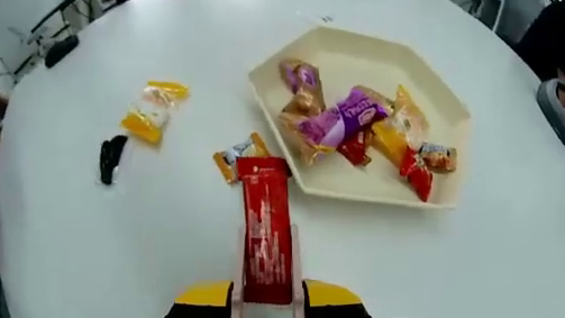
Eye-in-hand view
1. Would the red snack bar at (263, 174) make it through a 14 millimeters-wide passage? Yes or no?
No.
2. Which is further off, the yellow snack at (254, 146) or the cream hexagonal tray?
The cream hexagonal tray.
